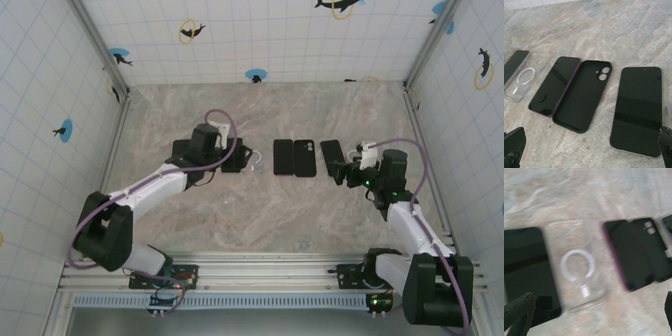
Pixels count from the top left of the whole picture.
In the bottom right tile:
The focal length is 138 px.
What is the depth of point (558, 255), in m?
0.232
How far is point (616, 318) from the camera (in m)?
0.230
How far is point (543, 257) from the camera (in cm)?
21.4
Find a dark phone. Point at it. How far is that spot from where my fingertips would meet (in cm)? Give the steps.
Where the fingertips would meet: at (599, 299), depth ≈ 9.6 cm
Dark phone: at (525, 269), depth ≈ 19.8 cm
Ahead = object depth − fingertip depth = 19.8 − 9.6 = 10.2 cm
Right of the fingertips ≈ -10.7 cm
Down from the fingertips ≈ -0.8 cm
Distance = √(ahead² + right² + down²) = √(10.2² + (-10.7)² + (-0.8)²) = 14.8 cm
